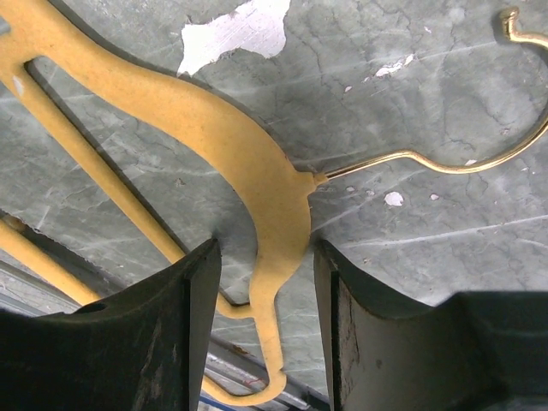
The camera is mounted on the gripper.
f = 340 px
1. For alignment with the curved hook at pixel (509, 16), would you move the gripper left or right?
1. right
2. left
1
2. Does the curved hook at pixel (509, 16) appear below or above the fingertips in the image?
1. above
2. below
1
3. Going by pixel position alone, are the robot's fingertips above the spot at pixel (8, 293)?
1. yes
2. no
1
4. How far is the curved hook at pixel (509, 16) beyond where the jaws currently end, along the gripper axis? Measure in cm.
1.2 cm.
